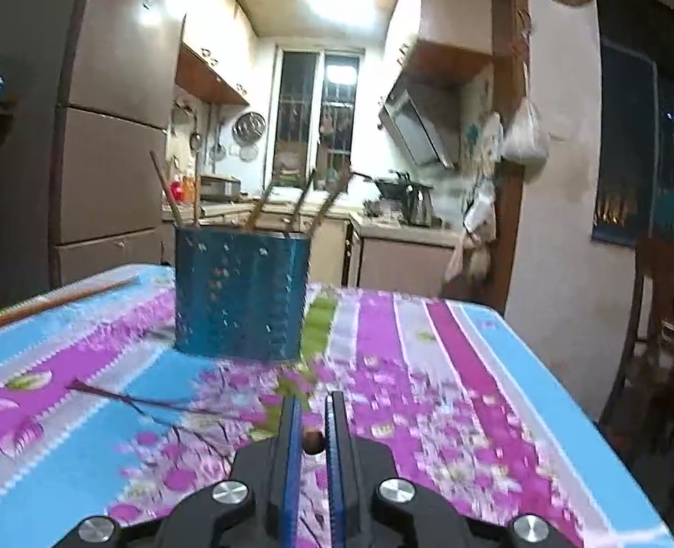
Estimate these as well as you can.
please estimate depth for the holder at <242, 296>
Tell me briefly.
Looks like 1.4ft.
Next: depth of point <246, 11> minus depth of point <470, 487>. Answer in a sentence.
Point <246, 11> is 8.5ft farther back.
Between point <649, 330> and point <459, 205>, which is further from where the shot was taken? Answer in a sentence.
I'd go with point <459, 205>.
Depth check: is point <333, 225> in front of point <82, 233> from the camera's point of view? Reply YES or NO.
NO.
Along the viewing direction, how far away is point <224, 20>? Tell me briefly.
Depth: 8.1ft.
